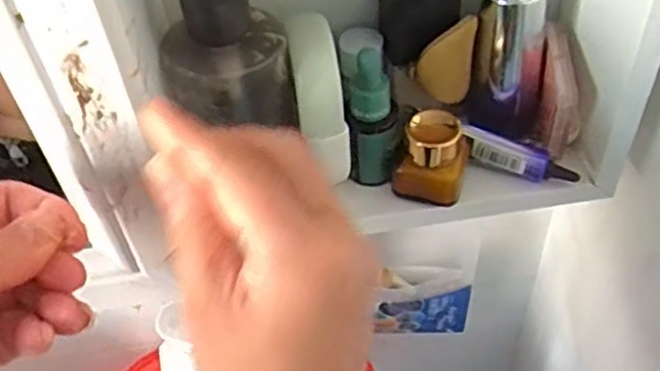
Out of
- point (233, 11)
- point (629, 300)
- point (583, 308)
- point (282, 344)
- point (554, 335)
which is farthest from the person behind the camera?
point (554, 335)

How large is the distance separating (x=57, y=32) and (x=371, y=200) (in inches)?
7.84

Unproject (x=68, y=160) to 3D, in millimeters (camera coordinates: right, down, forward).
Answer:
(-109, -11, 288)

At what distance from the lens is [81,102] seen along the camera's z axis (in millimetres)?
265

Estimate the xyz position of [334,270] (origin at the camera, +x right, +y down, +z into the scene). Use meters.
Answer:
(0.001, 0.028, 0.223)

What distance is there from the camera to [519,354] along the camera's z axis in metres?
0.701

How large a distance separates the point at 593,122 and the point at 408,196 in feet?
0.353

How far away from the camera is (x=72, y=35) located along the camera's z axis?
0.243 m

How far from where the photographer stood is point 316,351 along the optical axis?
0.747 feet

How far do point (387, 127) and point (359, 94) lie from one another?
2.7cm

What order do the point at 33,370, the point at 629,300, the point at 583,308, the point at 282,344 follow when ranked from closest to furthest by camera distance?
the point at 282,344 < the point at 629,300 < the point at 583,308 < the point at 33,370

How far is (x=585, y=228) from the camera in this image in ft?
1.619

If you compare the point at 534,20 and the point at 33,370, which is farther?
the point at 33,370

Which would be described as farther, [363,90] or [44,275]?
[363,90]

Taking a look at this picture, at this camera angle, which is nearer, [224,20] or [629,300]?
[224,20]

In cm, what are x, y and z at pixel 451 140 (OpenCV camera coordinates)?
(6.3, -2.3, 35.7)

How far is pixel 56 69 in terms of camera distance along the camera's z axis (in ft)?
0.830

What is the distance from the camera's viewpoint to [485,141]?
1.264ft

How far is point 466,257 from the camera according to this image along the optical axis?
1.782ft

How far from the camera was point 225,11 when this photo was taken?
0.305 m

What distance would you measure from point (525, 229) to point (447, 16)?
25.7cm

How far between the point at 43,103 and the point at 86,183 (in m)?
0.043

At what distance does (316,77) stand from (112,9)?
0.117 meters
